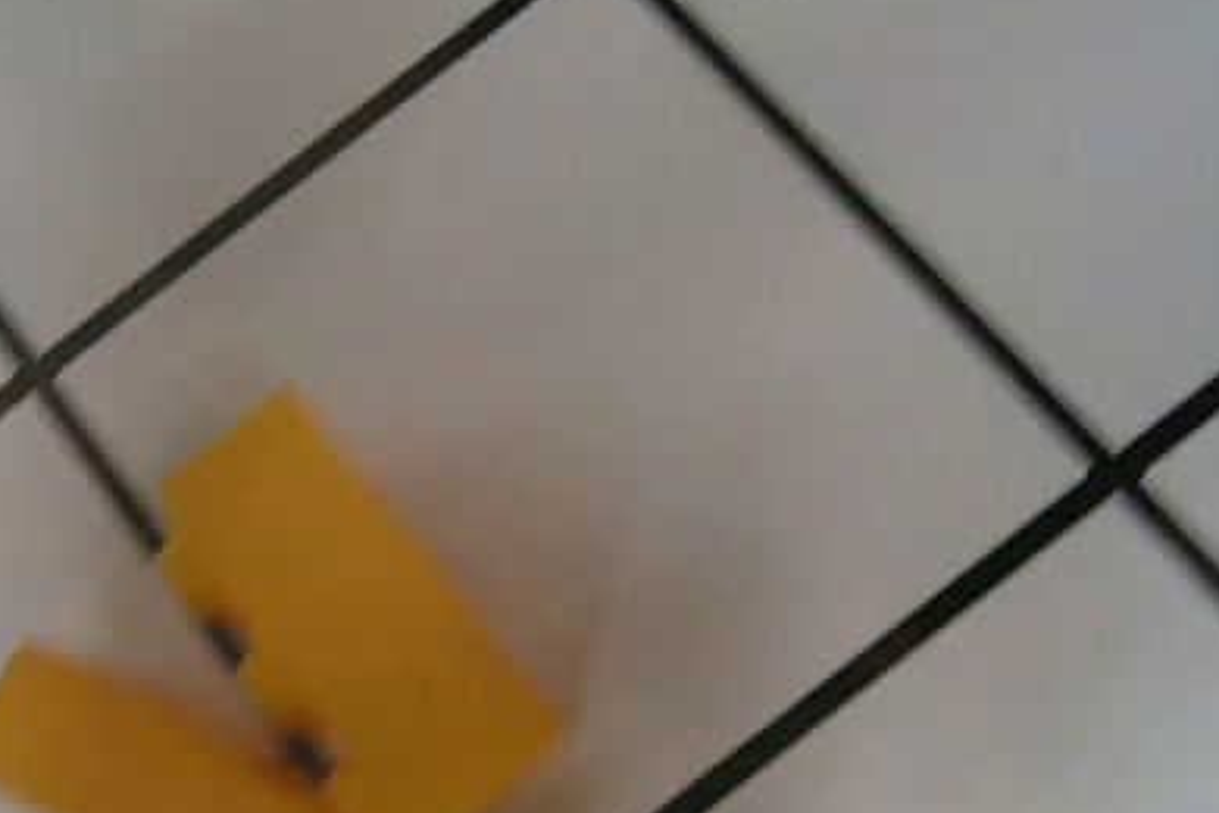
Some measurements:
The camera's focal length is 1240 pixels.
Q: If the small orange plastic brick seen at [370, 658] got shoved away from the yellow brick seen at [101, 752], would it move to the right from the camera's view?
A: yes
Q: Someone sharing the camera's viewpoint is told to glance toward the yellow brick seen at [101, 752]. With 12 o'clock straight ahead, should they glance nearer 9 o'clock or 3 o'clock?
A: 9 o'clock
